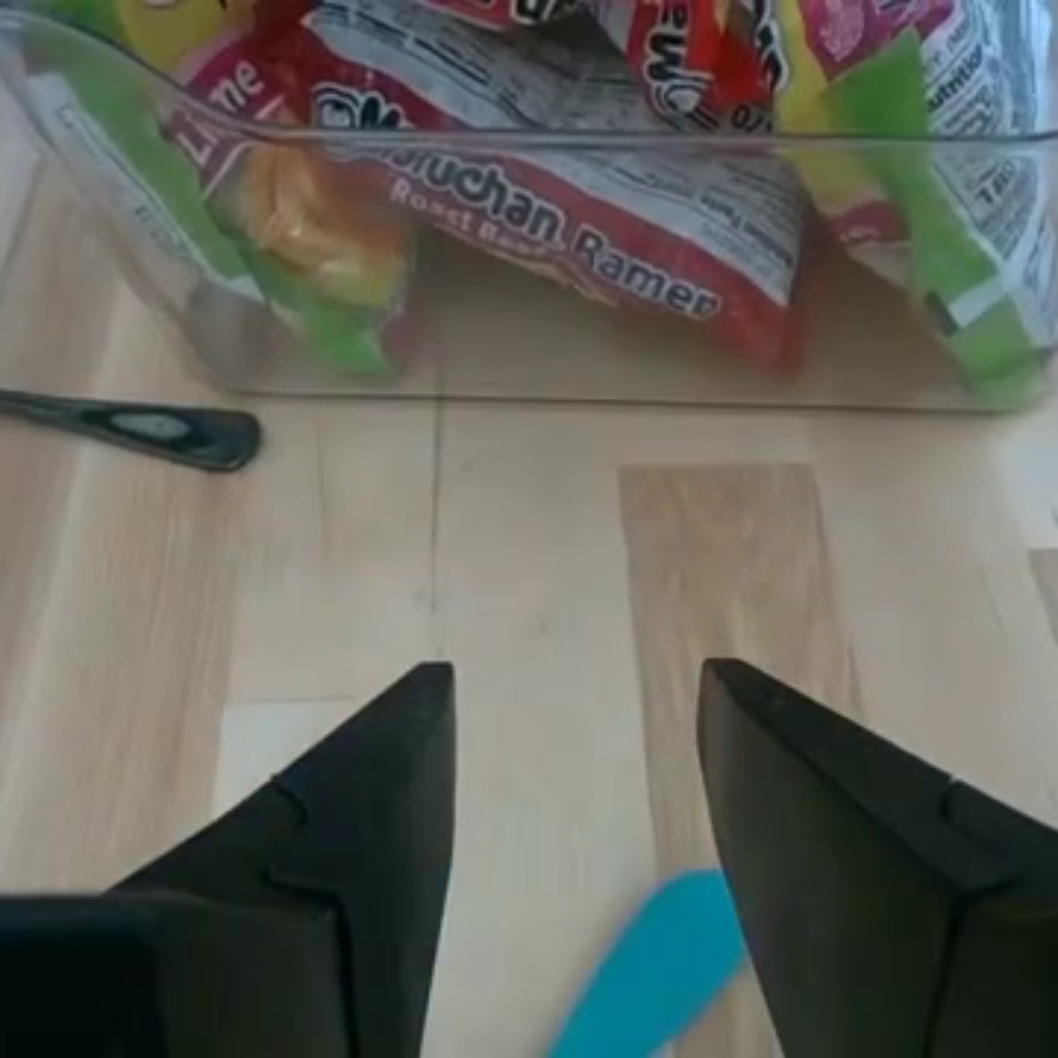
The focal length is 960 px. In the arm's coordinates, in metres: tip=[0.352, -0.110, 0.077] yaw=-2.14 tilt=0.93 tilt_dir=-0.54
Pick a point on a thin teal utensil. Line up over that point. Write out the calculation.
Thin teal utensil: pixel (680, 953)
Going straight down, the gripper lands at: (579, 886)
Gap right in the picture ≈ 0.018 m
Gap up in the picture ≈ -0.012 m
Picture right, in the arm's axes = (cos(yaw), sin(yaw)) = (cos(-2.14), sin(-2.14)) = (-0.539, -0.842)
Picture up, in the arm's axes = (-sin(yaw), cos(yaw)) = (0.842, -0.539)
Move = gap right × picture right + gap up × picture up = 0.018 × (-0.539, -0.842) + (-0.012) × (0.842, -0.539) = (-0.020, -0.009) m
Target = tip + move = (0.352, -0.110) + (-0.020, -0.009) = (0.332, -0.119) m
Length of the move = √((-0.020)² + (-0.009)²) = 0.022 m
Lined up already (within 0.02 m)? 0.022 ≥ 0.02, so no
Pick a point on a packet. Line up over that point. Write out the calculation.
Packet: pixel (653, 230)
Going straight down, the gripper lands at: (579, 886)
Gap right in the picture ≈ 0.020 m
Gap up in the picture ≈ 0.129 m
Picture right, in the arm's axes = (cos(yaw), sin(yaw)) = (cos(-2.14), sin(-2.14)) = (-0.539, -0.842)
Picture up, in the arm's axes = (-sin(yaw), cos(yaw)) = (0.842, -0.539)
Move = gap right × picture right + gap up × picture up = 0.020 × (-0.539, -0.842) + 0.129 × (0.842, -0.539) = (0.098, -0.086) m
Target = tip + move = (0.352, -0.110) + (0.098, -0.086) = (0.450, -0.196) m
Length of the move = √(0.098² + (-0.086)²) = 0.130 m
Lined up already (within 0.02 m)? 0.130 ≥ 0.02, so no
